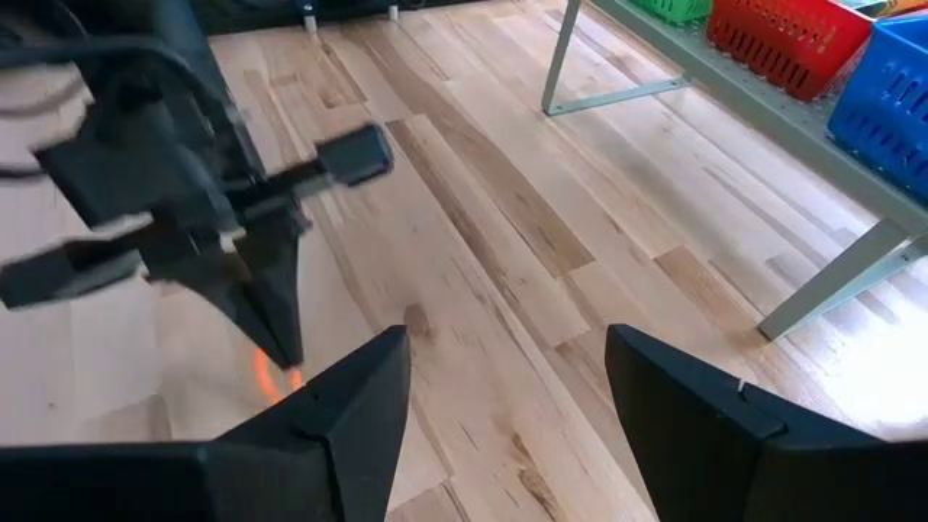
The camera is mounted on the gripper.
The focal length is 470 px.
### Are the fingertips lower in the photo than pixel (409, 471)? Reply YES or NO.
NO.

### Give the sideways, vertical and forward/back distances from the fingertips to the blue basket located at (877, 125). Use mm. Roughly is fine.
Right by 203 millimeters / up by 36 millimeters / forward by 160 millimeters.

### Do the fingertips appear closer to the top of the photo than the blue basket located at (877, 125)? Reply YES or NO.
NO.

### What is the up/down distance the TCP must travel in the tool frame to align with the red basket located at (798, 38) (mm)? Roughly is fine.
Up by 82 millimeters.

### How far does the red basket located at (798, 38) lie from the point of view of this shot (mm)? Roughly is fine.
281 millimeters.

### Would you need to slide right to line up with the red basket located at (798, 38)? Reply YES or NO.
YES.

